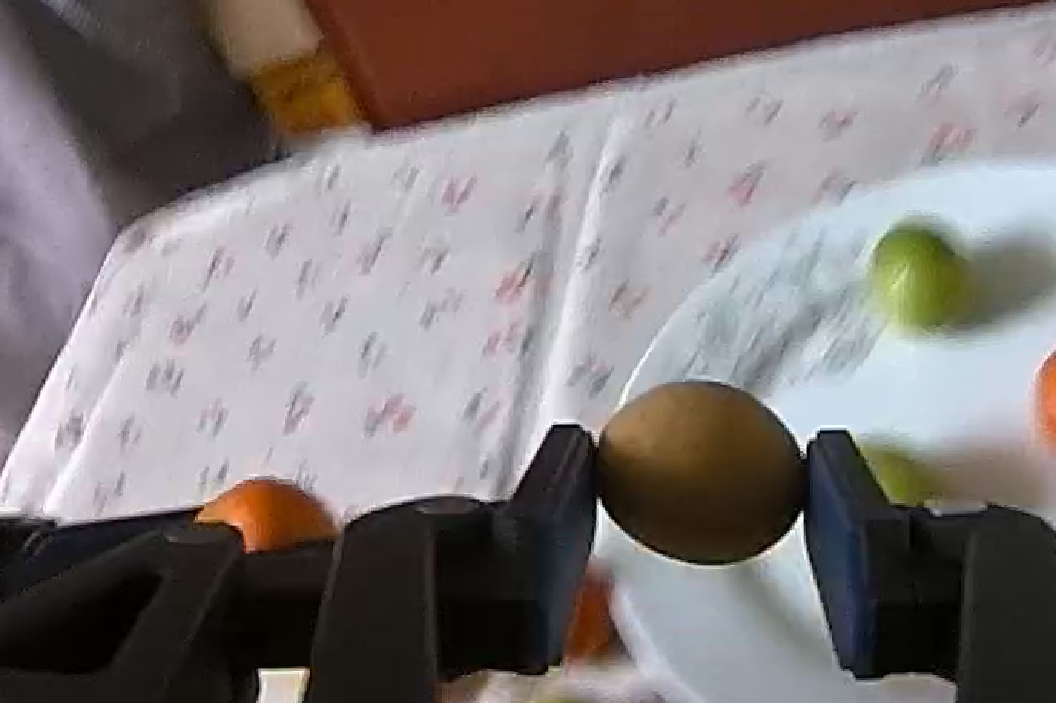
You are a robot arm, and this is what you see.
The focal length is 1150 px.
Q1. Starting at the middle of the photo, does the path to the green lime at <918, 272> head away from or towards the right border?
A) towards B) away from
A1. A

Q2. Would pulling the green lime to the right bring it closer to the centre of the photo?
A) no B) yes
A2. A

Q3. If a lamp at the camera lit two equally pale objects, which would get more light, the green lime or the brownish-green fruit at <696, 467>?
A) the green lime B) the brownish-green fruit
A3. B

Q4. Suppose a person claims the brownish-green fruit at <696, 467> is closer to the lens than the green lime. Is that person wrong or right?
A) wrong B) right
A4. B

